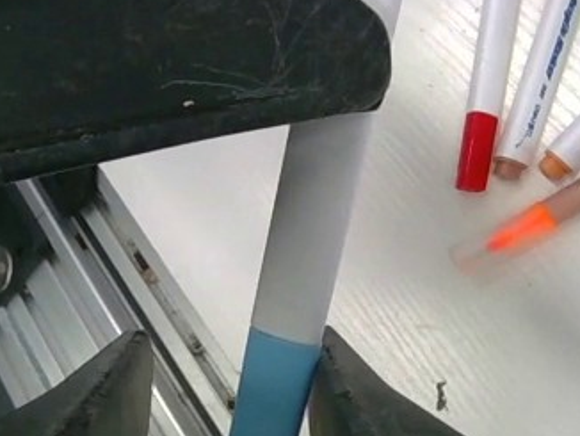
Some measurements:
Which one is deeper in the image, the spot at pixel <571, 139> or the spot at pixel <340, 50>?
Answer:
spot at pixel <571, 139>
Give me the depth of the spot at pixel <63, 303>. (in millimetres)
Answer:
388
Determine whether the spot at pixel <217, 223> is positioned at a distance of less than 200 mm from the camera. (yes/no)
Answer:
no
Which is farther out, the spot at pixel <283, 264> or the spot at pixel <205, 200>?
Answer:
spot at pixel <205, 200>
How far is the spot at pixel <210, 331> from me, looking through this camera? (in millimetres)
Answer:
338
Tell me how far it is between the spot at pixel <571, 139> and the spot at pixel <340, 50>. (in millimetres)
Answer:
186
